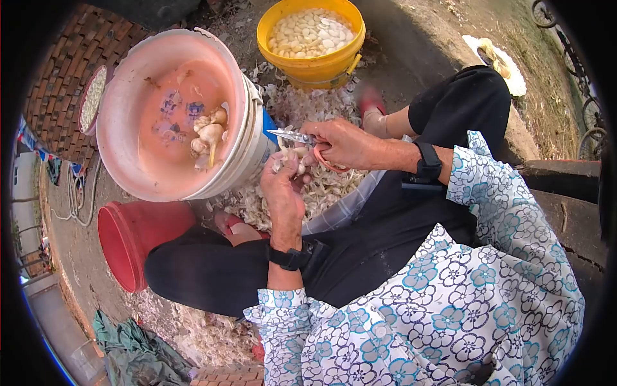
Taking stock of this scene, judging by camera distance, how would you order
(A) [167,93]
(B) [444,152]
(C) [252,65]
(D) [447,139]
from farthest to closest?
1. (C) [252,65]
2. (A) [167,93]
3. (D) [447,139]
4. (B) [444,152]

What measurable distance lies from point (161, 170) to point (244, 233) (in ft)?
1.046

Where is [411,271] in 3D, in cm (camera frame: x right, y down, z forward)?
(11.5, 8.5, 19.7)

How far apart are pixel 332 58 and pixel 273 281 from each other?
1.470ft

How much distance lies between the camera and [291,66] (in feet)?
1.241

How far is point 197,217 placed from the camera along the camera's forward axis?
0.706 metres

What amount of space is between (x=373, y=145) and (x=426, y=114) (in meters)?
0.192

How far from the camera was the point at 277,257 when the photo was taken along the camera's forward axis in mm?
277

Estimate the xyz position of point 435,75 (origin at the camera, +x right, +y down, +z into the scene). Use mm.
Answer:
(380, -374, 437)

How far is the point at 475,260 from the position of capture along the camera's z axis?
159 millimetres

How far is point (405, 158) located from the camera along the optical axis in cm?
23.8

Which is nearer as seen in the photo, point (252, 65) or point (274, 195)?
point (274, 195)

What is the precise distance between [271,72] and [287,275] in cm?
68.1

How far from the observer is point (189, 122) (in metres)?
0.348

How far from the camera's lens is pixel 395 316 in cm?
16.9

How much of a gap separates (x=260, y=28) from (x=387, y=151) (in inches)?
17.50

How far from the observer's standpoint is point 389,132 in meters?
0.458

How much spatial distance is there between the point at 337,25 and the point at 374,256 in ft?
1.829

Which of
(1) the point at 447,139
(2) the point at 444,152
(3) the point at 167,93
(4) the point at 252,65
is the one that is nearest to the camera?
(2) the point at 444,152

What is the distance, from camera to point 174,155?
0.357 m

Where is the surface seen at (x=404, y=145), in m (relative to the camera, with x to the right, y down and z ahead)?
(0.128, -0.072, 0.249)
